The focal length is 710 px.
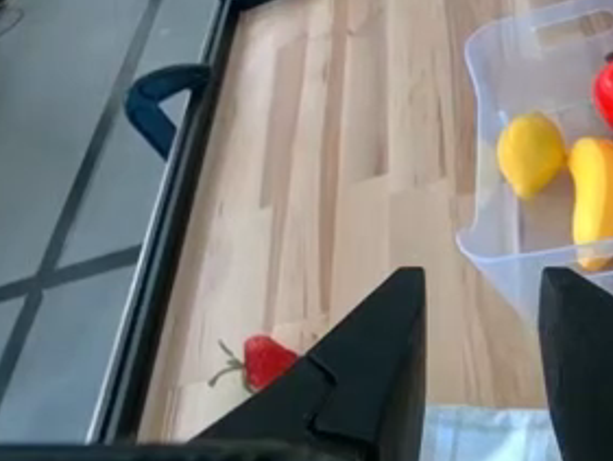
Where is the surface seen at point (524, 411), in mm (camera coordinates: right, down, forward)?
(117, 97, 369)

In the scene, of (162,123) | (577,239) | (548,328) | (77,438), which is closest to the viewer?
(548,328)

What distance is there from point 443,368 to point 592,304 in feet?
1.137

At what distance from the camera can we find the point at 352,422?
63mm

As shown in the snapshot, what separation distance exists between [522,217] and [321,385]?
41.4cm

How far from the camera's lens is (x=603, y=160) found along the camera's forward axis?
0.412 m

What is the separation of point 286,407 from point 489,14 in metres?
0.607

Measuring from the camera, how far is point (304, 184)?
23.45 inches

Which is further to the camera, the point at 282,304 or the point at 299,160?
the point at 299,160

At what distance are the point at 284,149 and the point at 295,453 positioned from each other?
608 mm

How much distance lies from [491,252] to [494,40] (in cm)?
16.7

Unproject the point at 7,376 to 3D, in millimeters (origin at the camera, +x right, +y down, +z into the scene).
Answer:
(-851, 420, 2263)

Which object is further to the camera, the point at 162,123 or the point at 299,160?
the point at 162,123

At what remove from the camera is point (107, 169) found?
2.744m

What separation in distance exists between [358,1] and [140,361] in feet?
1.389

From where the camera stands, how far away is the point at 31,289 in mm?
2497

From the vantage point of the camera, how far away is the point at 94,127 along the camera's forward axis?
302.6 centimetres

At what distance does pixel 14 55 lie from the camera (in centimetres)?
401.7

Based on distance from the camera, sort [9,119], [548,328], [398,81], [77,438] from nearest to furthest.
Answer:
1. [548,328]
2. [398,81]
3. [77,438]
4. [9,119]

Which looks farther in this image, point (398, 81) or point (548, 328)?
point (398, 81)

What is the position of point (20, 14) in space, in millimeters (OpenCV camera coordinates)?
(-1651, -1278, 4404)

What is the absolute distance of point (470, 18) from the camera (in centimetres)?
62.3

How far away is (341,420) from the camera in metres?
0.063
